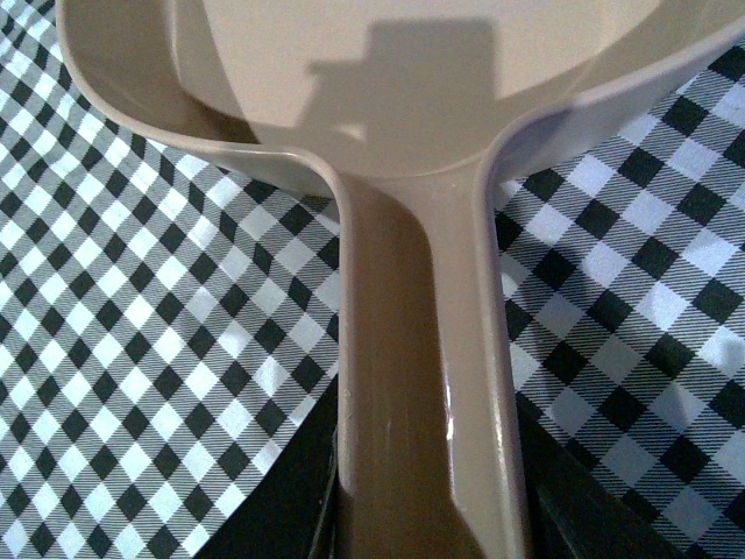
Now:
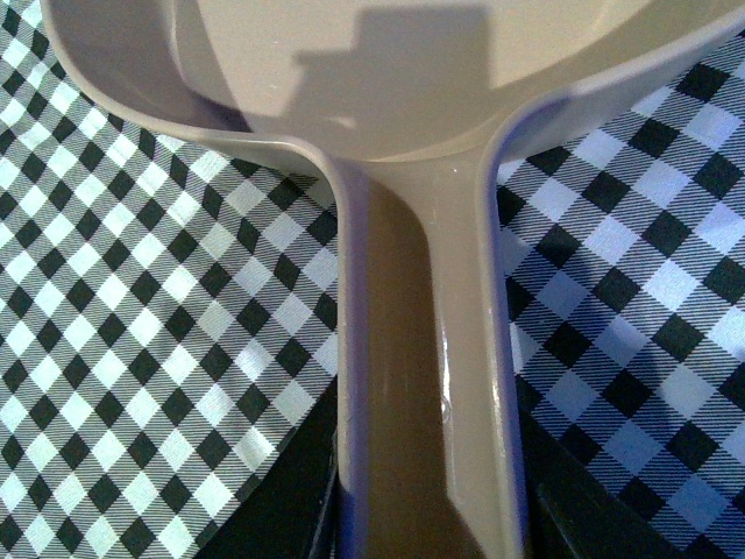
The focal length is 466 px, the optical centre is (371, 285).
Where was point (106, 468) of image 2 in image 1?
[133, 479]
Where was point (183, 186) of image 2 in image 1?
[201, 211]
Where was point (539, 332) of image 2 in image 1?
[538, 351]
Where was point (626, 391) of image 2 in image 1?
[622, 407]
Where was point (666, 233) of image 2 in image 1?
[654, 258]
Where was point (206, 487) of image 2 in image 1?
[227, 497]
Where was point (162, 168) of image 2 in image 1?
[181, 193]
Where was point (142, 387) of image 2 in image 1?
[166, 402]
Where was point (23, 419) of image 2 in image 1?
[56, 432]
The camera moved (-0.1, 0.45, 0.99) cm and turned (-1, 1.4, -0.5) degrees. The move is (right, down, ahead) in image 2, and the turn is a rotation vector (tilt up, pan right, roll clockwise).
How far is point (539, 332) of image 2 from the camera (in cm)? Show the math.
Match in image 1: (538, 351)
Lens distortion: small
Without the rotation = (538, 351) rotated by (1, -1.4, 0.5) degrees = (524, 344)
Parallax in x = 524 − 539 = -15 px
Pixels from centre = 524 − 371 = 153 px
Depth = (focal length × move right − pixels from centre × move ahead) / parallax = (466 × (-0.1) − 153 × 0.99) / (-15) = (-46.6 − 151.47) / (-15) = -198.07 / (-15) = 13.2 cm
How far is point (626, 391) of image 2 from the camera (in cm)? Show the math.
Match in image 1: (622, 407)
Lens distortion: small
Without the rotation = (622, 407) rotated by (1, -1.4, 0.5) degrees = (605, 399)
Parallax in x = 605 − 626 = -21 px
Pixels from centre = 605 − 371 = 234 px
Depth = (focal length × move right − pixels from centre × move ahead) / parallax = (466 × (-0.1) − 234 × 0.99) / (-21) = (-46.6 − 231.66) / (-21) = -278.26 / (-21) = 13.3 cm
